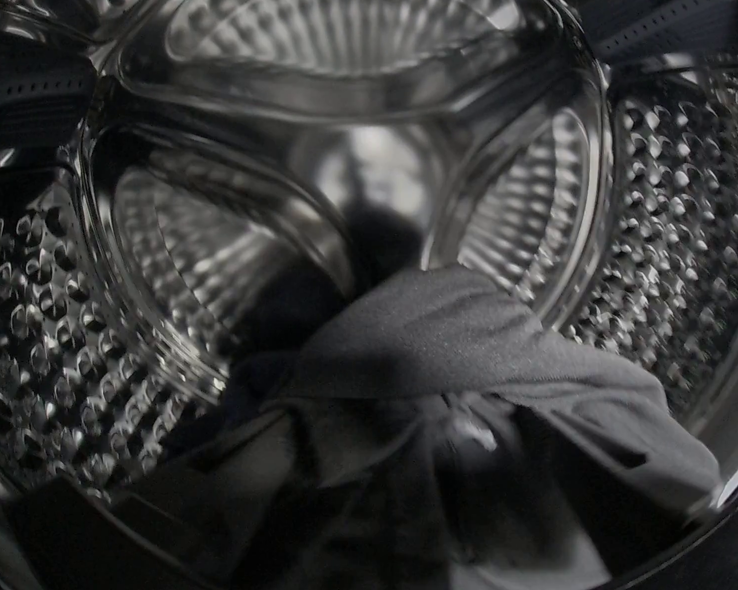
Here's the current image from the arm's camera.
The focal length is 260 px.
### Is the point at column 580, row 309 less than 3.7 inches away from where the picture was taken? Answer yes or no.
no

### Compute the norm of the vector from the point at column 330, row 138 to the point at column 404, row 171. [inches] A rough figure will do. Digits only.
2

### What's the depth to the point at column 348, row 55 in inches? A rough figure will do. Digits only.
5

